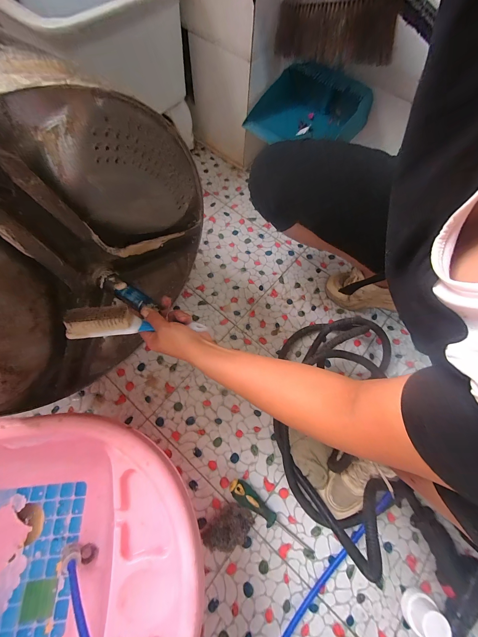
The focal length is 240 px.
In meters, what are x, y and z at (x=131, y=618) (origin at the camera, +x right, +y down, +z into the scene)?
(-0.127, 0.354, 0.285)

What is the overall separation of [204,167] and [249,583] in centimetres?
107.0

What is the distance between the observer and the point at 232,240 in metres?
0.73

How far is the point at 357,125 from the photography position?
580 mm

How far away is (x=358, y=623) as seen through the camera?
0.41 m

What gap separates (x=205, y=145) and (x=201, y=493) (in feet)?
3.40

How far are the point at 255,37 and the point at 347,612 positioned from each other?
115.8 centimetres

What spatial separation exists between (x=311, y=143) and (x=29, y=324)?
53.4 cm

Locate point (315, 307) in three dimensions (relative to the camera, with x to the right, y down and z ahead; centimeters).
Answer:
(20.8, -3.1, 65.8)

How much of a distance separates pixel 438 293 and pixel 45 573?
2.107ft

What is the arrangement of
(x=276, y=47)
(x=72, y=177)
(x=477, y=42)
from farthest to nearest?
(x=276, y=47) > (x=72, y=177) > (x=477, y=42)

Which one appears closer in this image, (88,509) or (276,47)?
(88,509)

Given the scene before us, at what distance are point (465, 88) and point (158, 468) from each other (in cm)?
47.1

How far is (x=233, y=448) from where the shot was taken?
519mm

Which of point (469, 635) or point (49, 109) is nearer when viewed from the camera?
point (49, 109)

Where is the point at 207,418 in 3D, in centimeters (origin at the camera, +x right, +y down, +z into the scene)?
(-7.0, 22.3, 53.8)

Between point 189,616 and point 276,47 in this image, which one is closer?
point 189,616

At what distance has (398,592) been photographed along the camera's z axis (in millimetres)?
424

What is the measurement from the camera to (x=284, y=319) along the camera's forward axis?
2.105ft

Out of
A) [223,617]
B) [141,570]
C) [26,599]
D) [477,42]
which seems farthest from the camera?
[223,617]

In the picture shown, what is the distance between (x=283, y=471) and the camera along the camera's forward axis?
1.660ft

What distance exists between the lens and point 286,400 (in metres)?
0.28

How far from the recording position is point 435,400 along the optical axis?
201 mm
